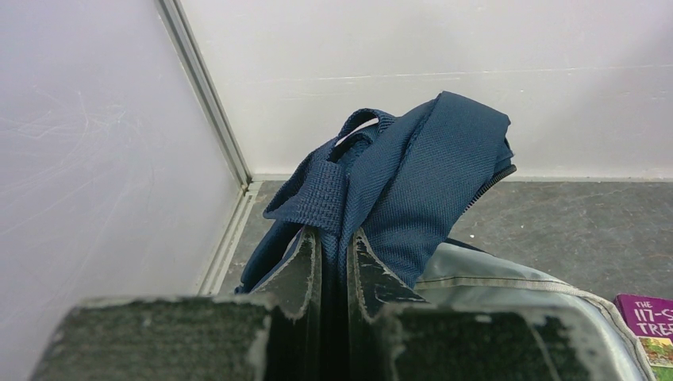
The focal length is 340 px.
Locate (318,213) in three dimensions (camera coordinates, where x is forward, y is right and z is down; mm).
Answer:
(123, -8, 8)

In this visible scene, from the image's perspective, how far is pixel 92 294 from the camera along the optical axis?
461mm

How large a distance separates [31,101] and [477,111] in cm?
47.5

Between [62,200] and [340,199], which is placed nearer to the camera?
[340,199]

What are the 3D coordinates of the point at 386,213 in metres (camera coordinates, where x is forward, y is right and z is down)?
(0.138, 0.018, 0.009)

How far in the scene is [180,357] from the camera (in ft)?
0.102

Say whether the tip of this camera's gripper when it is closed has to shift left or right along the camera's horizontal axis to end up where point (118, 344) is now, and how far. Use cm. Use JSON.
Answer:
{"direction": "left", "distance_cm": 1.9}

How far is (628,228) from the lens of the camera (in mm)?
618

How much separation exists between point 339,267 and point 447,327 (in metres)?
0.068

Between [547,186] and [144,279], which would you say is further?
[547,186]

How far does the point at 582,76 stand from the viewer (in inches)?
23.20

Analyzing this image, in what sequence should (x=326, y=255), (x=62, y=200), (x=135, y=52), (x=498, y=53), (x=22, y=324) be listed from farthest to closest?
(x=498, y=53) > (x=135, y=52) > (x=62, y=200) > (x=22, y=324) > (x=326, y=255)

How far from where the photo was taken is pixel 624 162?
27.22 inches

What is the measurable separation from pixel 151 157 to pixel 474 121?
556mm

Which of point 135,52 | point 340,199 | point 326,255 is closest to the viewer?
point 326,255

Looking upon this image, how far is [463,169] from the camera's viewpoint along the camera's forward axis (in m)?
0.150

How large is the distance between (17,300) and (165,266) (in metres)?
0.232

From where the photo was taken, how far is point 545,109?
2.103 feet

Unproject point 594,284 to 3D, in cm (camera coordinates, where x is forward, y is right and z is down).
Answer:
(55.4, 41.2, 15.2)

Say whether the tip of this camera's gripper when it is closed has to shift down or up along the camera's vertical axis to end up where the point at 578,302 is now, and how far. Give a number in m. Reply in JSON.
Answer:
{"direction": "down", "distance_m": 0.078}

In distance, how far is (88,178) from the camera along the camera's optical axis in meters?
0.454

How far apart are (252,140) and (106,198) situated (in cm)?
36.0

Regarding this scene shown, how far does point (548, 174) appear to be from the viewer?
28.78 inches

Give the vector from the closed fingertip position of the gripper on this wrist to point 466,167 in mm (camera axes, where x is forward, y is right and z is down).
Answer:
(2, 57, -29)

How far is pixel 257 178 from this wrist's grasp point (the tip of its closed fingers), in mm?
739

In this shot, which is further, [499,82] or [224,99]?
[224,99]

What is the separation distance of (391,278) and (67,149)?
496mm
